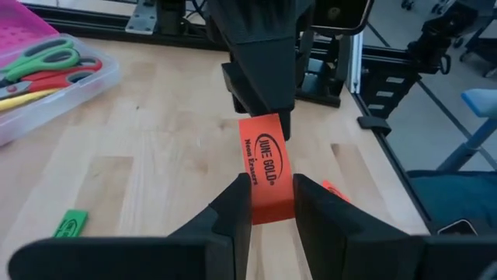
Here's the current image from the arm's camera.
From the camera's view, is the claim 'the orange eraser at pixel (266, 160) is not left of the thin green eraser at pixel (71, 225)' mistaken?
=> no
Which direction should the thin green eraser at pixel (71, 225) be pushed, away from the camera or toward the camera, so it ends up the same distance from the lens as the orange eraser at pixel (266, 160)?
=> toward the camera
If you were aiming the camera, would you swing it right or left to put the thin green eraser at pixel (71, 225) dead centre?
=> left
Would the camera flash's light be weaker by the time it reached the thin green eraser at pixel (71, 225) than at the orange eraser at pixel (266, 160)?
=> yes
